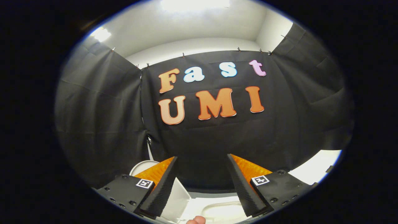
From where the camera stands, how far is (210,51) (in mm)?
1276

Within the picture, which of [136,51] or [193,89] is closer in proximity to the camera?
[193,89]

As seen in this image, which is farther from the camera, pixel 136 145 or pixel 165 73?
pixel 165 73

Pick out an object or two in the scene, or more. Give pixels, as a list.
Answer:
- white toilet lid (175,199)

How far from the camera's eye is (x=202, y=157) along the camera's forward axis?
1.014m

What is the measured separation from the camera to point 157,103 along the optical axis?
46.11 inches

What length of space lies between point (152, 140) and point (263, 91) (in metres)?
1.530

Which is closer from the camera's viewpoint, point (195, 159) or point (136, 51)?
point (195, 159)

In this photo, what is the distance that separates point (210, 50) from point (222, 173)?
1.984m

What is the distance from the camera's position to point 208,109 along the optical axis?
102.4 centimetres

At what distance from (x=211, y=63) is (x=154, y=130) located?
120.5cm

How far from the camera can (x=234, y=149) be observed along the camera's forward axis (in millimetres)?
961

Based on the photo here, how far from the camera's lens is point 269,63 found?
3.446 ft

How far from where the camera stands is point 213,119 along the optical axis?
1009 mm

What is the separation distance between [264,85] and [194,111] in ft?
2.971

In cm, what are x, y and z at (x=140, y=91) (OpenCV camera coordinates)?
(-88.0, -39.9, 123.5)

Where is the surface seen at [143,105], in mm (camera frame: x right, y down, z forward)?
(-789, -168, 1208)

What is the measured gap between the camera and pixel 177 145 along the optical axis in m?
1.080
